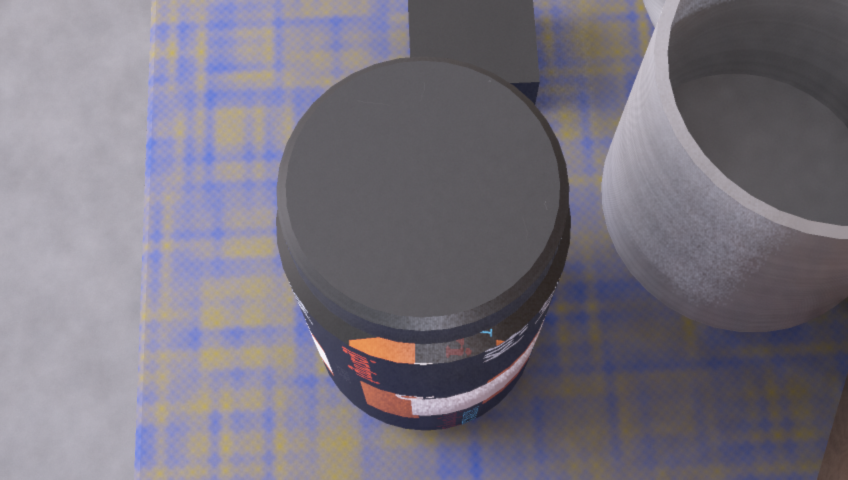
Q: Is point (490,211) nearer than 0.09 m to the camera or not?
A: No
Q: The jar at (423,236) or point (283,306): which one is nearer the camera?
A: That's the jar at (423,236).
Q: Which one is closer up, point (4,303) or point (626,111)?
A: That's point (626,111).
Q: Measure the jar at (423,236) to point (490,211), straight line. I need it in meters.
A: I'd say 0.013 m.
